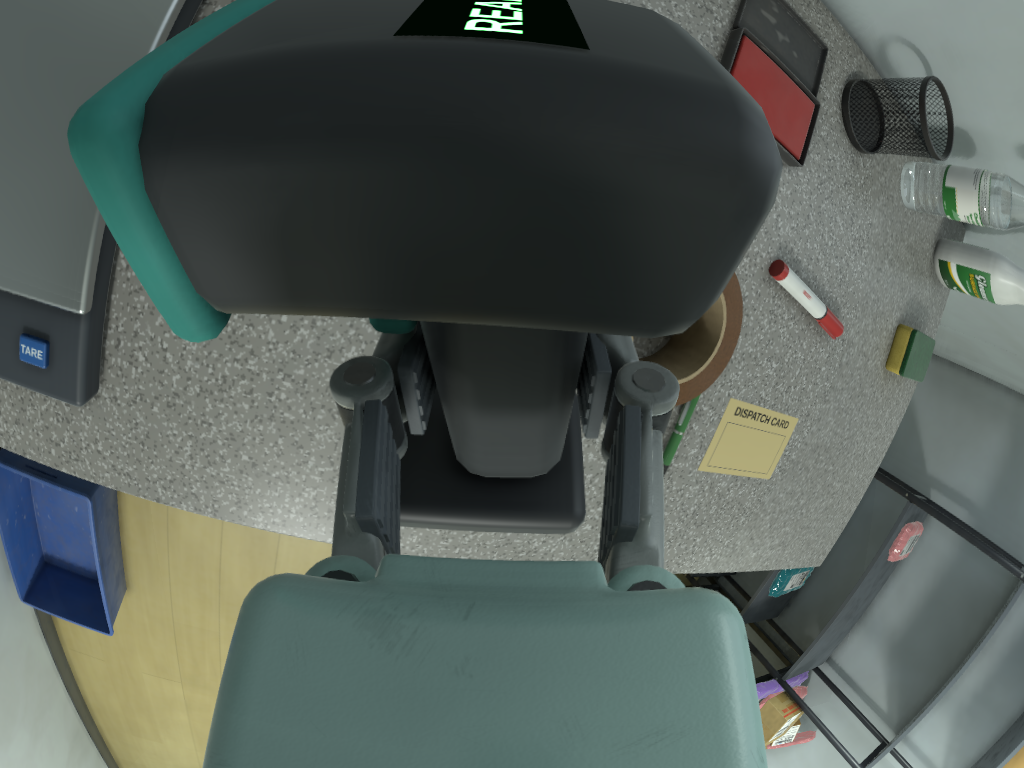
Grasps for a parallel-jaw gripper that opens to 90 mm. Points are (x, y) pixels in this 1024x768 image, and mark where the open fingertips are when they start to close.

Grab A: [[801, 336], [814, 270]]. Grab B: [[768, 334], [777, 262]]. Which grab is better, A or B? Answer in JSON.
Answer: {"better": "A", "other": "off_balance"}

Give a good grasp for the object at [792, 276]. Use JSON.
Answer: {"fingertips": [[798, 318], [813, 285]]}

